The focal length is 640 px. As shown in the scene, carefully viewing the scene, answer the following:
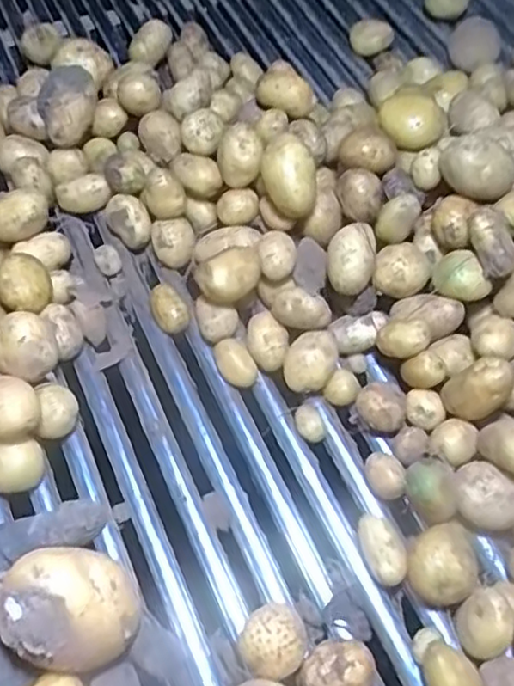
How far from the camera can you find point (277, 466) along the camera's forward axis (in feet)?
1.597

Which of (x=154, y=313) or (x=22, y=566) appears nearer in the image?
(x=22, y=566)

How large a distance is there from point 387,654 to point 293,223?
0.326m

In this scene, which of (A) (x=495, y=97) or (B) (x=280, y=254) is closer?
(B) (x=280, y=254)

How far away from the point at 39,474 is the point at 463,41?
24.22 inches

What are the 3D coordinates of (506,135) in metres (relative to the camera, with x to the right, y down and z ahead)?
(0.196, -0.163, 0.509)

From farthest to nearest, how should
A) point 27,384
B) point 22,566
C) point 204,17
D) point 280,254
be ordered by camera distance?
1. point 204,17
2. point 280,254
3. point 27,384
4. point 22,566

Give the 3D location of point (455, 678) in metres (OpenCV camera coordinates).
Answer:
(0.119, 0.201, 0.381)

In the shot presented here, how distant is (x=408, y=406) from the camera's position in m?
0.483

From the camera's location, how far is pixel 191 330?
20.82 inches

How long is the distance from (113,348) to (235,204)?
0.515ft

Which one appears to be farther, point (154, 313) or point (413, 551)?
point (154, 313)

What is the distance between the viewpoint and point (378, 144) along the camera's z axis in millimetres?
509

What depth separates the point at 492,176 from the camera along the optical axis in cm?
47.7

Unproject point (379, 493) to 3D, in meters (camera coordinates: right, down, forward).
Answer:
(0.087, 0.107, 0.455)

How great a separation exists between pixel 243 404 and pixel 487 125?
0.303 metres

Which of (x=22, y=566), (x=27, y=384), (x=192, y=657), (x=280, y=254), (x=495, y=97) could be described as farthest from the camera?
(x=495, y=97)

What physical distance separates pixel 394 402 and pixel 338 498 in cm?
8.3

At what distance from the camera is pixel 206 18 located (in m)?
0.767

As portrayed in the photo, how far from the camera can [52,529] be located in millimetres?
327

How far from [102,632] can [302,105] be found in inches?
16.90

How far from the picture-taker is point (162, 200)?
1.743 ft

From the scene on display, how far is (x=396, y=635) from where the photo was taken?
1.396ft
